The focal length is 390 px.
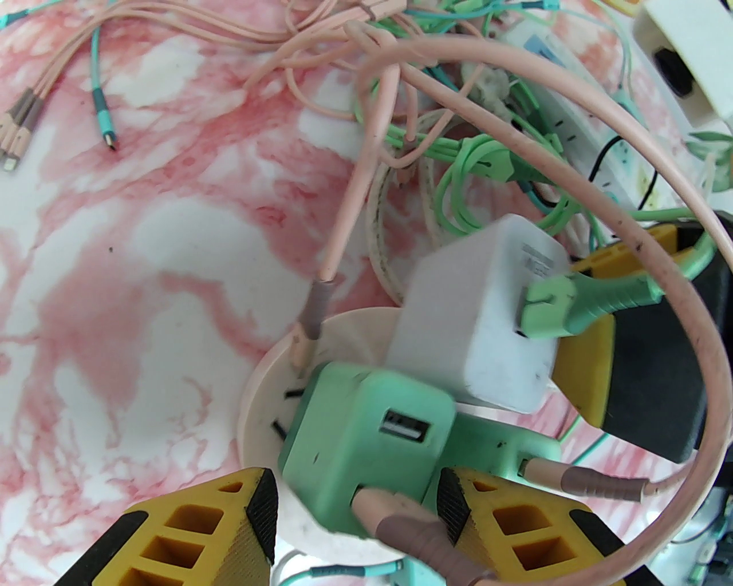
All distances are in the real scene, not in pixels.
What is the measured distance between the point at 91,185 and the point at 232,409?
0.111 m

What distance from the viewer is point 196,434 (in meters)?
0.133

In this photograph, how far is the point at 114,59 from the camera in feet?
0.438

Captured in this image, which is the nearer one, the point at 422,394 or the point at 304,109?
the point at 422,394

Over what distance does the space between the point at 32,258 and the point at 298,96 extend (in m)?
0.141

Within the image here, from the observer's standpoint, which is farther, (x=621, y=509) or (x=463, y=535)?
(x=621, y=509)

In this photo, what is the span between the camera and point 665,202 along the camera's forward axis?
229 millimetres

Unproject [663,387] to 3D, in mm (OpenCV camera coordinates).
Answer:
(79, 24, 71)

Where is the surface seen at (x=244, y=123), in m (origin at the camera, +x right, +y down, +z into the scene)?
(-0.048, -0.075, 0.154)

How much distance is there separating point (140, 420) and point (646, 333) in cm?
16.8

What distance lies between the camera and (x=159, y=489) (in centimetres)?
12.4

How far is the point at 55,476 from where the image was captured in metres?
0.107

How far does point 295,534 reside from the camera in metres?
0.113

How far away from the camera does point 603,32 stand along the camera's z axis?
31.5 centimetres

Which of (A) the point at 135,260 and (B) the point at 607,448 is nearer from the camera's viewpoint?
(A) the point at 135,260

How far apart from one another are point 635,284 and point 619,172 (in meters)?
0.203

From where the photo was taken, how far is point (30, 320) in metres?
0.113
